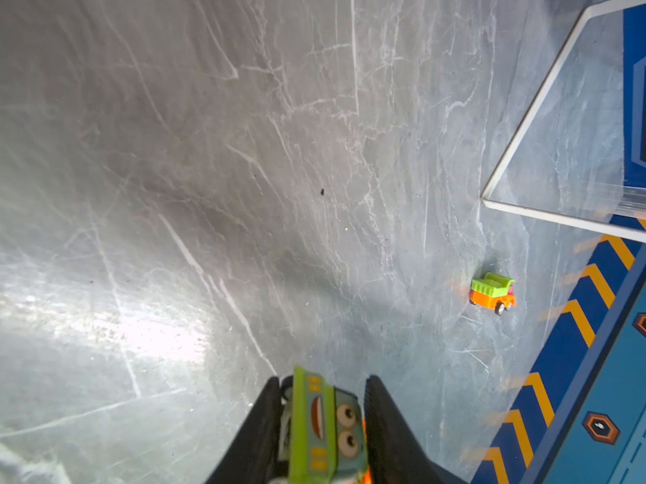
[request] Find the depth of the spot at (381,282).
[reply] 21.1 cm.
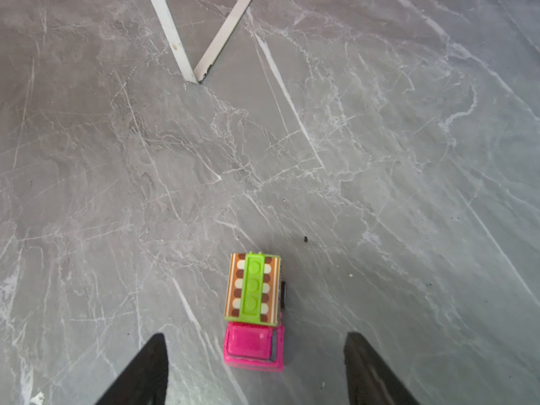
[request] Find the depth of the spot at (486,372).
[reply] 14.9 cm.
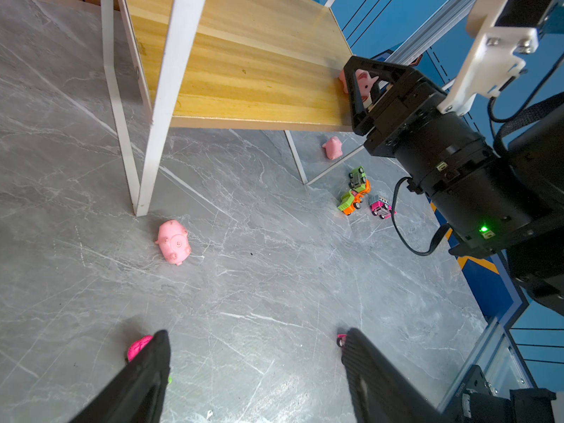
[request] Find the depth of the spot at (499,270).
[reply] 68.0 cm.
